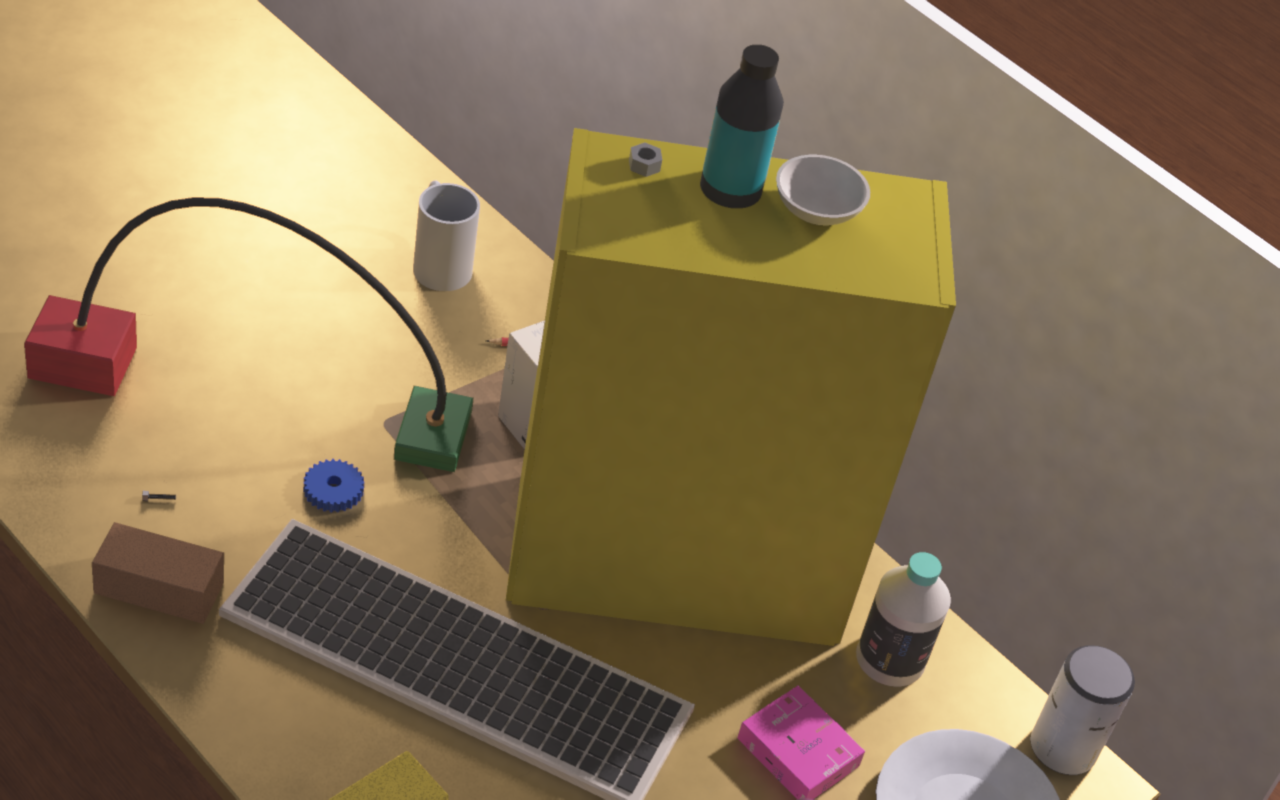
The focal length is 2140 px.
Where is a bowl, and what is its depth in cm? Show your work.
Pixel: (822, 189)
Opposite edges: (778, 190), (869, 190)
Size in pixels = 869 − 778 = 91 px
Actual size ≈ 7.7 cm
Depth = focal length × actual size / size in pixels = 2140 × 7.7 / 91 = 181.1 cm
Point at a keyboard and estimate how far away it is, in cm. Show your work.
Pixel: (460, 663)
Opposite edges: (252, 568), (665, 759)
Size in pixels = √((665 − 252)² + (759 − 568)²) = 455 px
Actual size ≈ 43.2 cm
Depth = focal length × actual size / size in pixels = 2140 × 43.2 / 455 = 203.2 cm
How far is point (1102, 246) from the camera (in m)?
2.259
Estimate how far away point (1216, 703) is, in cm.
242.2
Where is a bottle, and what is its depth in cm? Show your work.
Pixel: (743, 131)
Opposite edges: (713, 119), (776, 133)
Size in pixels = √((776 − 713)² + (133 − 119)²) = 65 px
Actual size ≈ 5.3 cm
Depth = focal length × actual size / size in pixels = 2140 × 5.3 / 65 = 174.5 cm
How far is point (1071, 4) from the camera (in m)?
4.416
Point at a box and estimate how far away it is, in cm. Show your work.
Pixel: (800, 744)
Opposite edges: (764, 708), (837, 781)
Size in pixels = √((837 − 764)² + (781 − 708)²) = 103 px
Actual size ≈ 9.5 cm
Depth = focal length × actual size / size in pixels = 2140 × 9.5 / 103 = 197.4 cm
